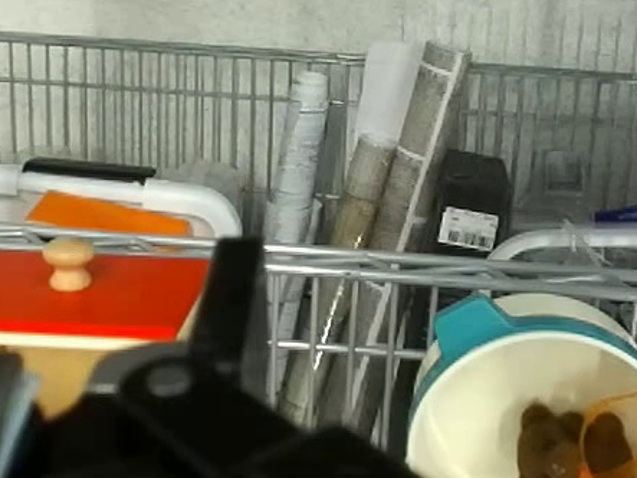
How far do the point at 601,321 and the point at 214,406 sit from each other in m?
0.404

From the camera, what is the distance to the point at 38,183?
947 mm

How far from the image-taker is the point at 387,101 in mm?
1059

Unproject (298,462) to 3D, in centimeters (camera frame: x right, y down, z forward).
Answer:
(-0.2, 2.0, 9.5)

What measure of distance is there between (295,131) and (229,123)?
0.145 meters

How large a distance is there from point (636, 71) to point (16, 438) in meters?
1.144

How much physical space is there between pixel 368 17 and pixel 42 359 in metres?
0.806

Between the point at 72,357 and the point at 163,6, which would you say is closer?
the point at 72,357

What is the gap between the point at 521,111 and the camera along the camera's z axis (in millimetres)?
1119

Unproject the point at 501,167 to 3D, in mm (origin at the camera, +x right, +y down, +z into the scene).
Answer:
(183, -72, 1046)

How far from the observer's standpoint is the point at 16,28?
4.008ft

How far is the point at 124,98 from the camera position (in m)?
1.189

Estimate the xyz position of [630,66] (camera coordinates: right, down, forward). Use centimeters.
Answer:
(35.2, -19.4, 116.3)

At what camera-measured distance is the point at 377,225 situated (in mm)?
1090

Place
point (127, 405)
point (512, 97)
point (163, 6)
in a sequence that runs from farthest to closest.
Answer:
point (163, 6), point (512, 97), point (127, 405)

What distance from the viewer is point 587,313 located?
492mm

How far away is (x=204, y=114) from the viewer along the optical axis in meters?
1.181

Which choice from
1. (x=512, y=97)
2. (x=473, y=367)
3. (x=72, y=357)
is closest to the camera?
(x=72, y=357)

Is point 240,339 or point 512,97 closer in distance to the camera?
point 240,339

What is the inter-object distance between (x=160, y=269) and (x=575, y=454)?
0.217 metres

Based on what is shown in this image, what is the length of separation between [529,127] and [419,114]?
0.151 metres

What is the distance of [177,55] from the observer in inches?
44.33
